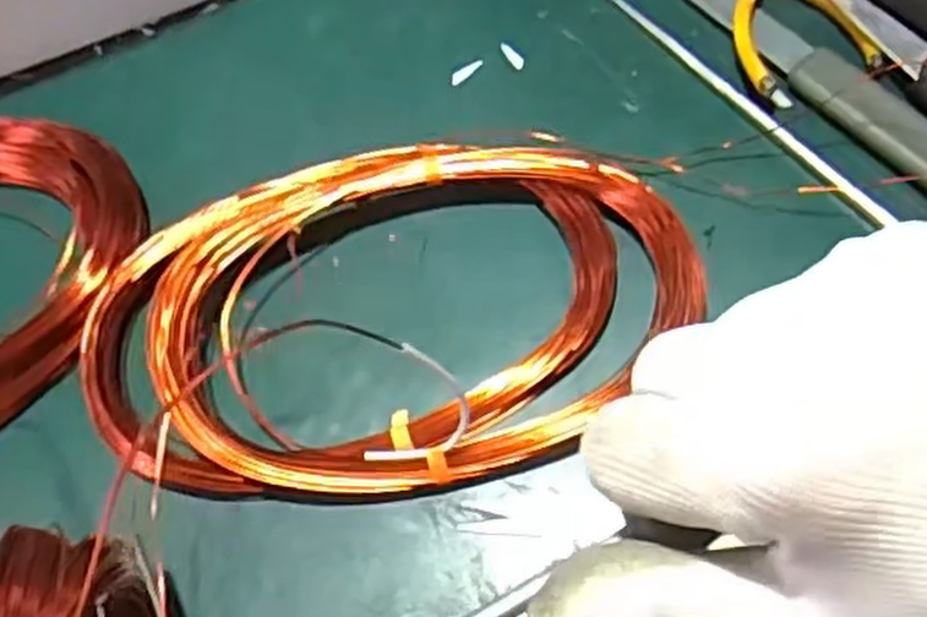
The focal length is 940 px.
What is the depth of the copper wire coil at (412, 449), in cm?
36.7
